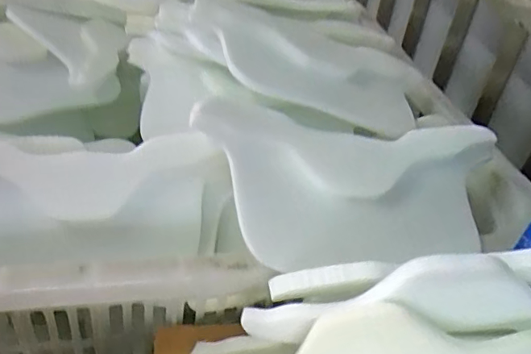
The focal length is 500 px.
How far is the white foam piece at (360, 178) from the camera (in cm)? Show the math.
Endpoints: (190, 122), (491, 155)
True size ≈ 24.8 cm
Size in pixels = √((491 - 190)² + (155 - 122)²) = 303 px
Depth = focal length × true size / size in pixels = 500 × 24.8 / 303 = 40.9 cm
